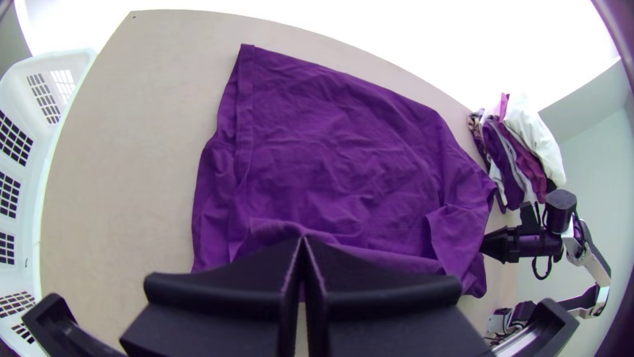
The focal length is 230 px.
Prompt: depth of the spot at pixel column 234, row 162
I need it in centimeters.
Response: 24.9

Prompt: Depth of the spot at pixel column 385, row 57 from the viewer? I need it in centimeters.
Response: 47.7

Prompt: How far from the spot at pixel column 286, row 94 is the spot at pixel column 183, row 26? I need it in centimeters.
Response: 23.4

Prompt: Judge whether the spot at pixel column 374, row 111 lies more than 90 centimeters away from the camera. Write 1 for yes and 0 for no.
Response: 0

